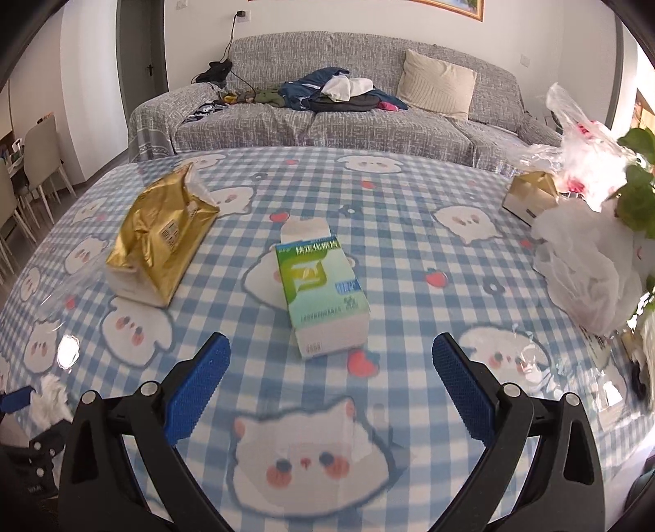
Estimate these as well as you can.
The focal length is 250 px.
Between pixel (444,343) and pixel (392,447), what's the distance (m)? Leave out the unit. 0.09
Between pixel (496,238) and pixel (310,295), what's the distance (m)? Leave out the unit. 0.27
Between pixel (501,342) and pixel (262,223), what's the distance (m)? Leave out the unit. 0.28
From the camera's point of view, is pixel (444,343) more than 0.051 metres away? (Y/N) Y
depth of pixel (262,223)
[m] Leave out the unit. 0.28
